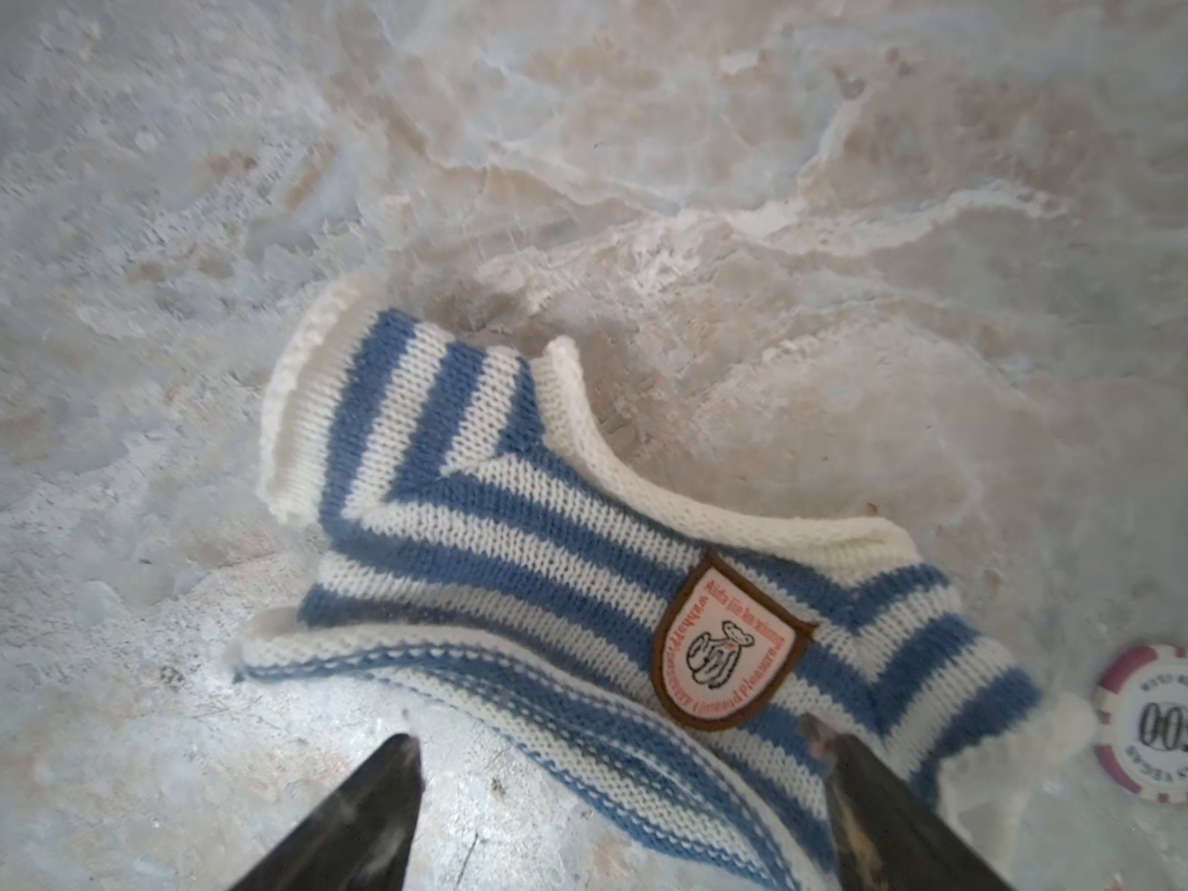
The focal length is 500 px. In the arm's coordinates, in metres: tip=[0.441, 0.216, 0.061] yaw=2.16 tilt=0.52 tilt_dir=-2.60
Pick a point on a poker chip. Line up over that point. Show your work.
Poker chip: pixel (1166, 700)
Where the gripper would land: (603, 716)
Error right in the image ≈ 0.156 m
Error up in the image ≈ -0.004 m
Image right, in the arm's axes = (cos(yaw), sin(yaw)) = (cos(2.16), sin(2.16)) = (-0.556, 0.831)
Image up, in the arm's axes = (-sin(yaw), cos(yaw)) = (-0.831, -0.556)
Move = error right × image right + error up × image up = 0.156 × (-0.556, 0.831) + (-0.004) × (-0.831, -0.556) = (-0.083, 0.132) m
Goal = tip + move = (0.441, 0.216) + (-0.083, 0.132) = (0.358, 0.348) m
Distance to move = √((-0.083)² + 0.132²) = 0.156 m
Lined up before the move (within 0.02 m)? 0.156 ≥ 0.02, so no
